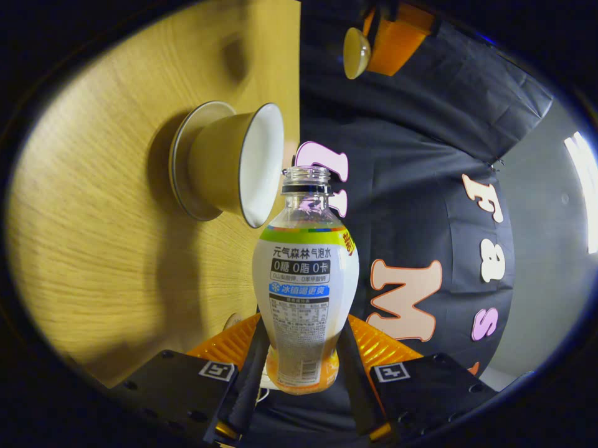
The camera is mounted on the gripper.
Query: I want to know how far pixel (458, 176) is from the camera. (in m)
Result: 0.862 m
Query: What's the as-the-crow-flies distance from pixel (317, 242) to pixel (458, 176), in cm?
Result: 124.3 cm
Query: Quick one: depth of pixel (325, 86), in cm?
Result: 63.5 cm
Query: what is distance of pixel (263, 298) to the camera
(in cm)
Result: 10.1 cm
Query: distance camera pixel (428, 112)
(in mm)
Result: 645 mm
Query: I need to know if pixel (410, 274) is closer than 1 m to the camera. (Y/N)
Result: Y
